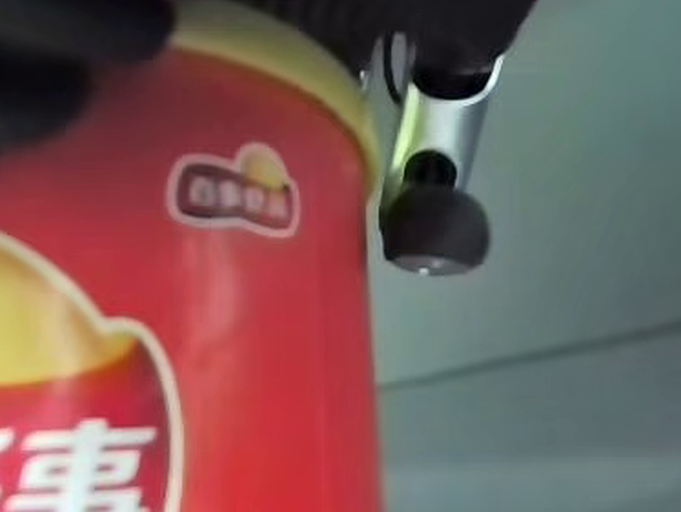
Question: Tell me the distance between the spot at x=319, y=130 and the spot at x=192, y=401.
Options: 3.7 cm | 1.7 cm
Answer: 3.7 cm

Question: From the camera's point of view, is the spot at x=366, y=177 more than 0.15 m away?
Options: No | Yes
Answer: No

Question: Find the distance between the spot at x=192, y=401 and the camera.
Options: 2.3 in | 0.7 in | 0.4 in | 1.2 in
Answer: 2.3 in

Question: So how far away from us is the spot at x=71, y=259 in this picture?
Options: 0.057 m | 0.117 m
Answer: 0.057 m

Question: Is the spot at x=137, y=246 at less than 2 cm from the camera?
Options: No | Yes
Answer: No

